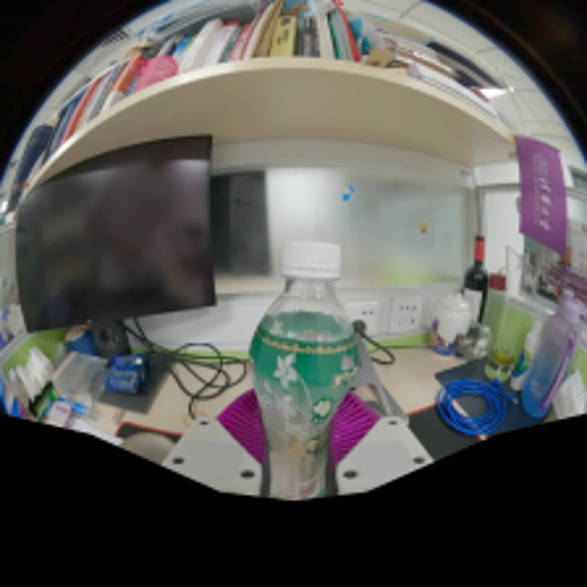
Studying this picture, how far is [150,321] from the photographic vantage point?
1.461 ft

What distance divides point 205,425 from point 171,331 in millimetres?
436

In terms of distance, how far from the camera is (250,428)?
0.302ft

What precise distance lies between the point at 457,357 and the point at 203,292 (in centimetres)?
56.9

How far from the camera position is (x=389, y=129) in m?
0.302

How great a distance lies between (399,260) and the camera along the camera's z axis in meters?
0.481

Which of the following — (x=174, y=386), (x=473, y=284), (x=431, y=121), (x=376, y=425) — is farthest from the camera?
(x=473, y=284)

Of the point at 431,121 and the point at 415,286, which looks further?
the point at 415,286

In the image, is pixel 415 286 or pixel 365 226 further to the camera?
pixel 415 286

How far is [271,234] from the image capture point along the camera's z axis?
17.73 inches

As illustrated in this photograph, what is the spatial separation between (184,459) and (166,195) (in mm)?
382

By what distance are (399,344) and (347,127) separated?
0.481 metres

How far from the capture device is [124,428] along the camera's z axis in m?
0.243

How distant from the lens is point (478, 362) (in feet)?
1.240

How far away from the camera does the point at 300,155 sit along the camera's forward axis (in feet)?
1.275

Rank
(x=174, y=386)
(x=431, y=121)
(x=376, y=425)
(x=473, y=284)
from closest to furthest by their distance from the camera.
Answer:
1. (x=376, y=425)
2. (x=431, y=121)
3. (x=174, y=386)
4. (x=473, y=284)

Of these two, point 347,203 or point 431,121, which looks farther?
point 347,203

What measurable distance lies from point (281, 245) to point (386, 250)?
23.0 cm

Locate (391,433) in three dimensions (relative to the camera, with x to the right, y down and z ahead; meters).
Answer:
(0.044, 0.063, 0.081)

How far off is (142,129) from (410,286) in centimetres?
62.9

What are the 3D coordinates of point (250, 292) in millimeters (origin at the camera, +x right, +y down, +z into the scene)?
(-94, -1, 480)

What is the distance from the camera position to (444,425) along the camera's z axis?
25.0 centimetres

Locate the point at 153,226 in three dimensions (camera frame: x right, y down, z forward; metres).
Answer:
(-0.238, -0.111, 0.322)
